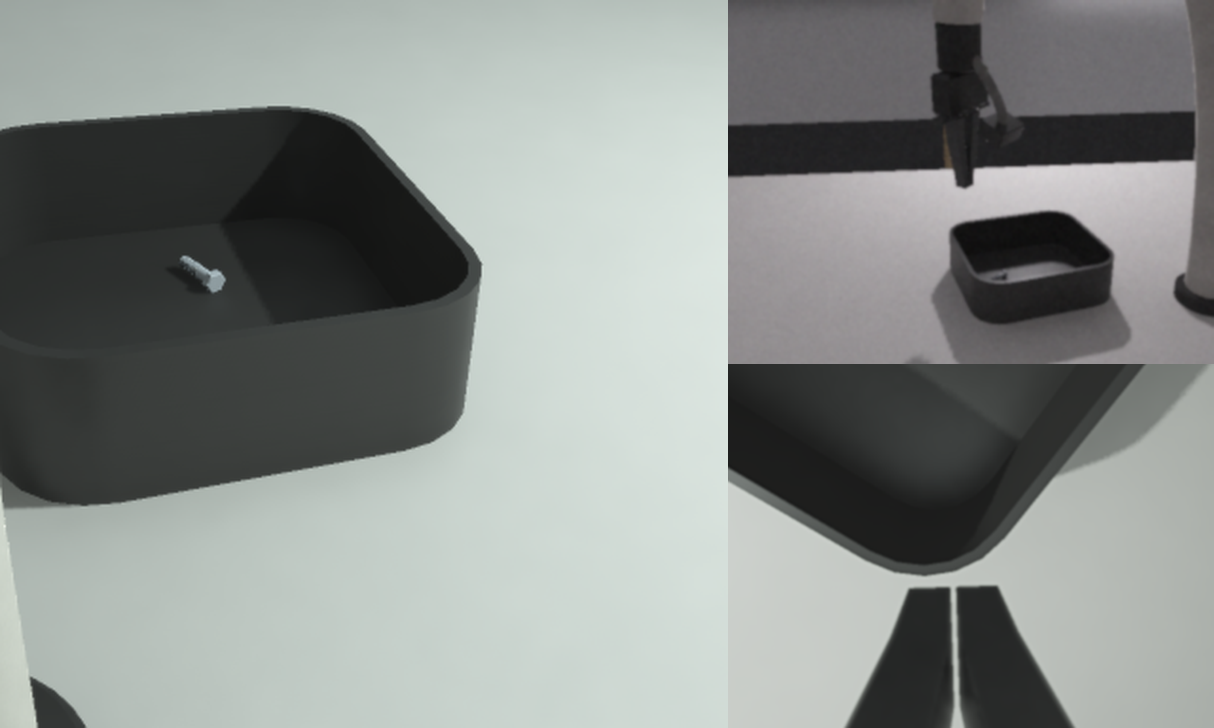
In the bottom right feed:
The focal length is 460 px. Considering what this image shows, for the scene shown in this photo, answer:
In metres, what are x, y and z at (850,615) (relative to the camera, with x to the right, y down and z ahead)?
(-0.072, 0.041, 0.273)

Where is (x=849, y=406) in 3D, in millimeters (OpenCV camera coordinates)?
(-58, -67, 215)

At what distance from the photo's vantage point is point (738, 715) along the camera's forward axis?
0.312 metres

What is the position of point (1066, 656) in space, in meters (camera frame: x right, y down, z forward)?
(0.057, 0.067, 0.286)

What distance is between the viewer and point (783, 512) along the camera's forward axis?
17.6 cm

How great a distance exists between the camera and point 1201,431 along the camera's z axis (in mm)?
224

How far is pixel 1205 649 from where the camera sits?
28.2cm

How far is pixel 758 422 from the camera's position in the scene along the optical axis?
0.211 metres

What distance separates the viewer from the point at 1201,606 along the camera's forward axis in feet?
0.882

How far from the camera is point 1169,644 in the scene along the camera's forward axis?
0.281 meters

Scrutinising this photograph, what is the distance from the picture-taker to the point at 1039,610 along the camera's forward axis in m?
0.271

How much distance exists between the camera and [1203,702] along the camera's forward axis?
301mm
